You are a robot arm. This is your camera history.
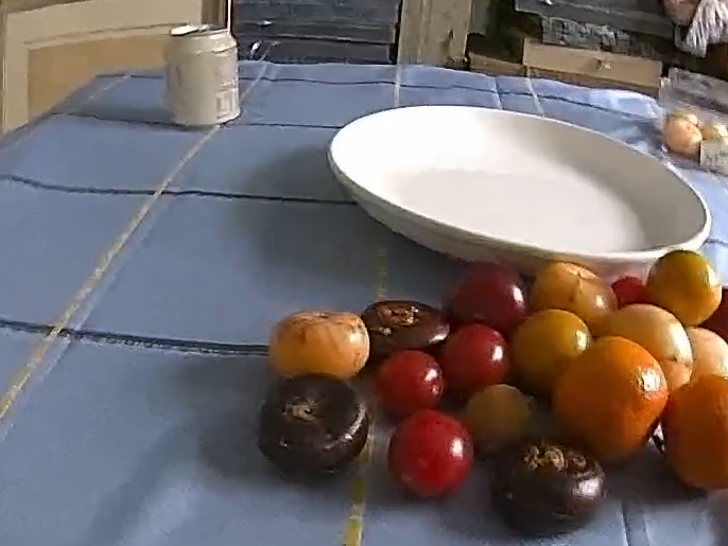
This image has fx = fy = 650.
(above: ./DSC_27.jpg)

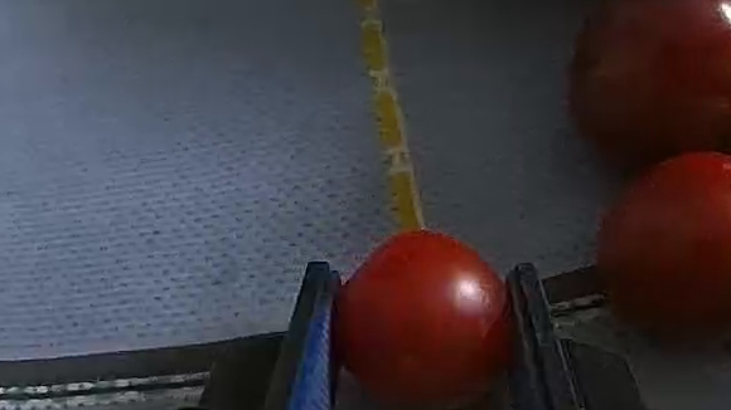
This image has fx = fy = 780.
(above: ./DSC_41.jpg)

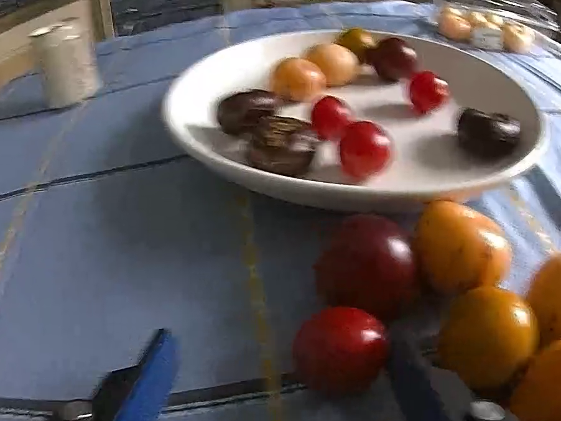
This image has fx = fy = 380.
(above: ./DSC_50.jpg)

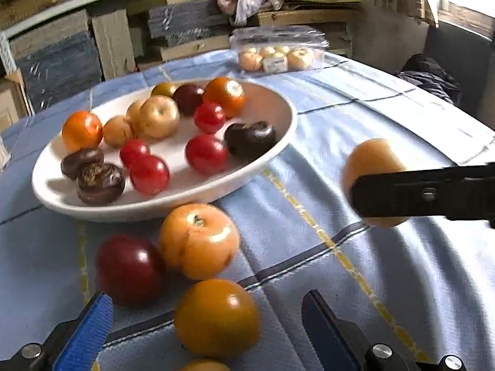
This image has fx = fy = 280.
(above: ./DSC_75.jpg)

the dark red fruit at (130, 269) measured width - 1.5 inches
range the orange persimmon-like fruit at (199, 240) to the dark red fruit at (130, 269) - 1.5 inches
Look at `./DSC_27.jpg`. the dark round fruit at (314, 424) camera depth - 9.1 inches
